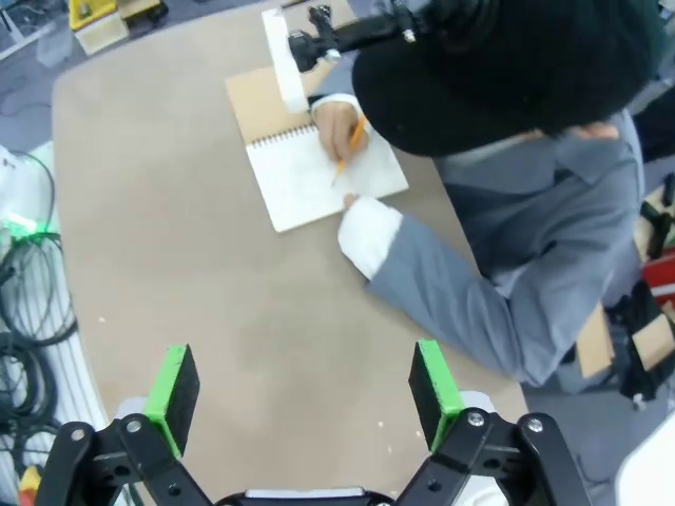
### From where this photo was taken, how far away is the point at (643, 438)? A rough figure will do.
1.47 m

### If you stretched a string from the point at (562, 401) straight to the point at (643, 438), how long would it be? A rough figure will do.
0.77 m

### Tell me the distance from the viewpoint to the point at (529, 358). A rough figure will do.
0.45 m

